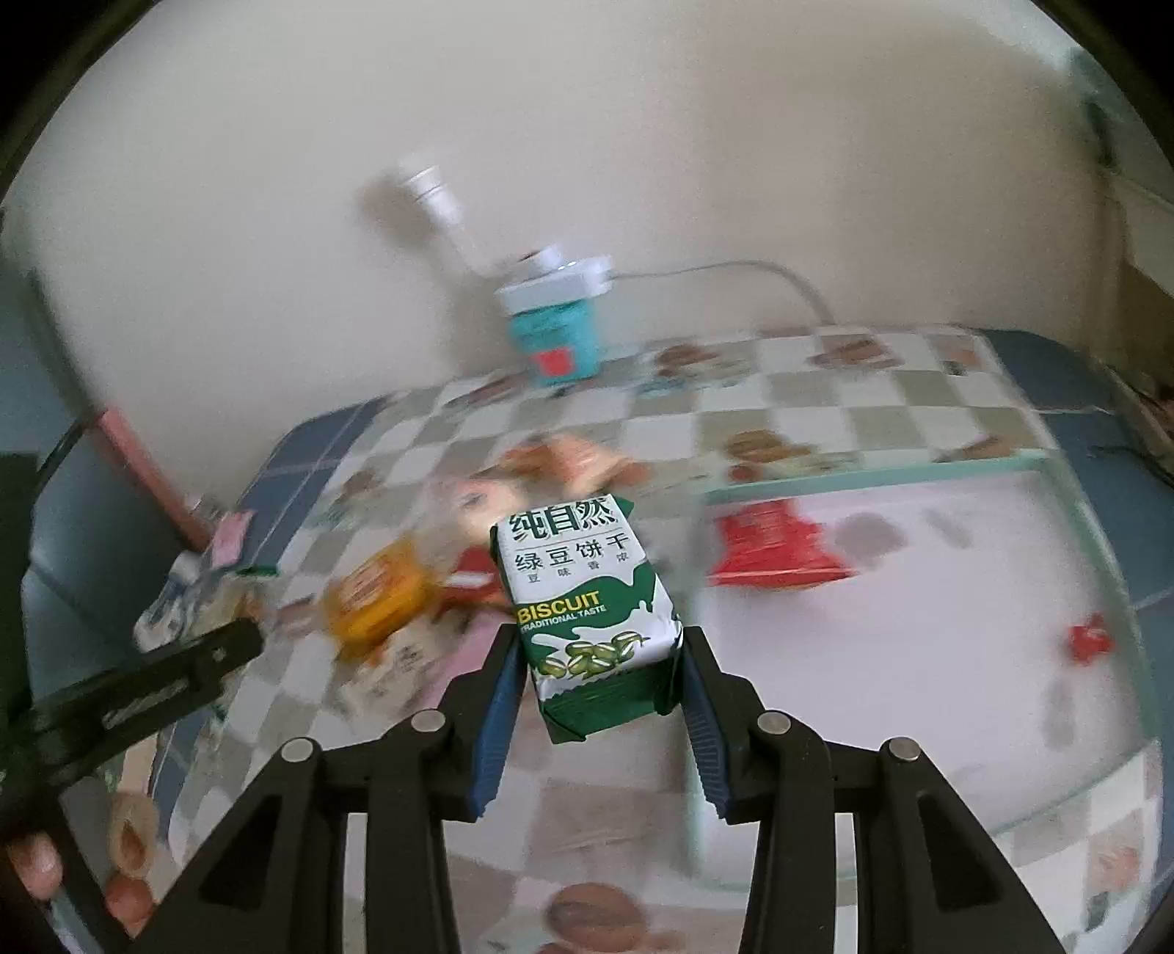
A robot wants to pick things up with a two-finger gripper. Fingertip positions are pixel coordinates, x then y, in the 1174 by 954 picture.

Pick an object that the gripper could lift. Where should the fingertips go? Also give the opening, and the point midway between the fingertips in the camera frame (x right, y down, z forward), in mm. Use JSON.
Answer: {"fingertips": [[710, 565], [857, 580]], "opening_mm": 90, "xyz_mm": [109, 33, 244]}

